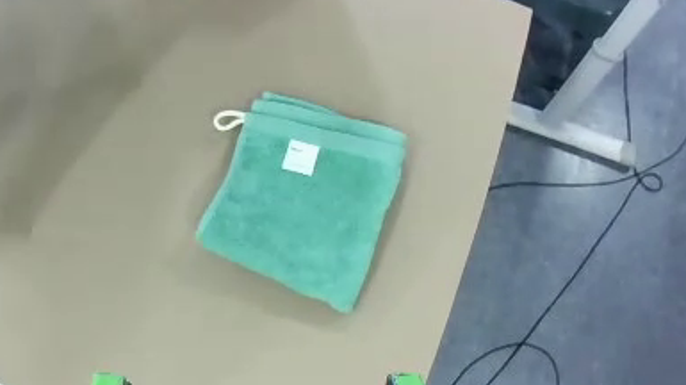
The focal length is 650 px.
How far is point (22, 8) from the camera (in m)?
0.75
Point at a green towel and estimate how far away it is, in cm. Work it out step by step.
Position in the image: (298, 212)
Edges: (272, 276), (339, 115)
Apparent size = √((339 - 272)² + (276 - 115)²) = 174 px
Physical size ≈ 17.8 cm
Distance = focal length · physical size / apparent size = 650 · 17.8 / 174 = 66.5 cm
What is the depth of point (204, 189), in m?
0.68
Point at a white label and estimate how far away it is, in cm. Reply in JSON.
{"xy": [302, 155], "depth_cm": 64.6}
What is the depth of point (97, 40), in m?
0.73
